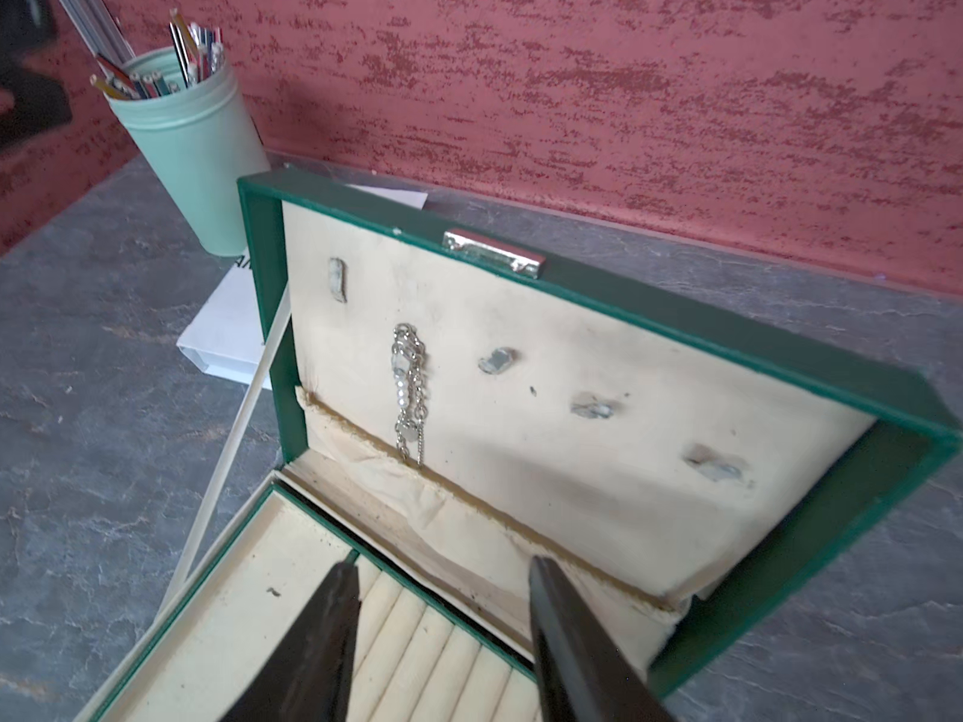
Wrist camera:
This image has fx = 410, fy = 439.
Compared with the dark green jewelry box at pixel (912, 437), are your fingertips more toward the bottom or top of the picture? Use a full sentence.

The fingertips are nearer the bottom of the picture than the dark green jewelry box at pixel (912, 437).

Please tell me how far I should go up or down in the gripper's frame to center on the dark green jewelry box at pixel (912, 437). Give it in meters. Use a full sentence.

On the wrist cam picture, the dark green jewelry box is away from where the fingers aim, vertically, by 0.028 meters up.

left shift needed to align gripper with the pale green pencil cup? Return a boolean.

true

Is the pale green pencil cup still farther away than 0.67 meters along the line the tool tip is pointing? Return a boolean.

false

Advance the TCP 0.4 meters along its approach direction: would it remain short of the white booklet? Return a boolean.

false

